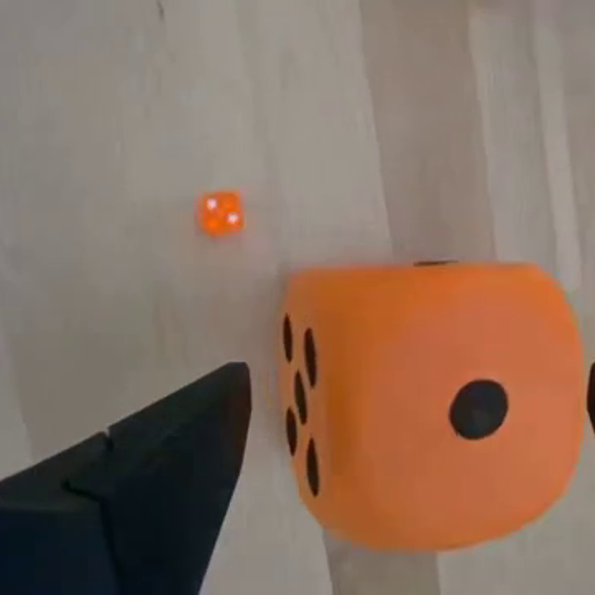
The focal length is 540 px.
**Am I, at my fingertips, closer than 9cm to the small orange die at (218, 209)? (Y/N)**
N

